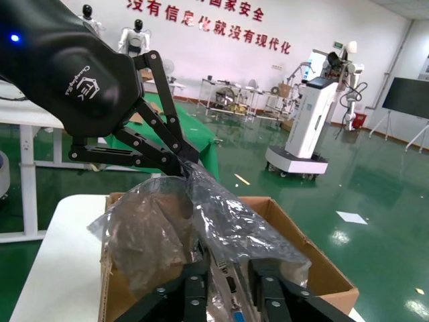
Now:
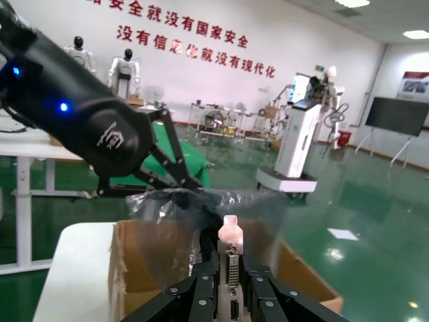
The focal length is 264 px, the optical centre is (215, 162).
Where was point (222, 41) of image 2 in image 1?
[237, 14]
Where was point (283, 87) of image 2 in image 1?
[298, 64]
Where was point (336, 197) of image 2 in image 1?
[347, 180]
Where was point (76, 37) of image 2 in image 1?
[84, 6]
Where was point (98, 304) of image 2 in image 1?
[91, 280]
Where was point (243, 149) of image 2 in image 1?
[254, 128]
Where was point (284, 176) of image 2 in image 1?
[294, 156]
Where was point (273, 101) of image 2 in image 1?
[287, 79]
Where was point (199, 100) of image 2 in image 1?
[210, 76]
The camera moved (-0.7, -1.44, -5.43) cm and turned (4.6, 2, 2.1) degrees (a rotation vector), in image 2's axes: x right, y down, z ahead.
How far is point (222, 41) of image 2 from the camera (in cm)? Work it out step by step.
Match in image 1: (237, 14)
Lens distortion: small
With the camera's turn undone = (237, 14) rotated by (-4.6, -2, -2.1) degrees = (222, 40)
Disparity in y = 40 - 41 = -1 px, too small to triangulate
Depth by eye ≈ 569.9 cm
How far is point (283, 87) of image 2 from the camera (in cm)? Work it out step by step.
Match in image 1: (298, 64)
Lens distortion: small
With the camera's turn undone = (298, 64) rotated by (-4.6, -2, -2.1) degrees = (283, 86)
Disparity in y = 86 - 87 = -1 px, too small to triangulate
Depth by eye ≈ 635.8 cm
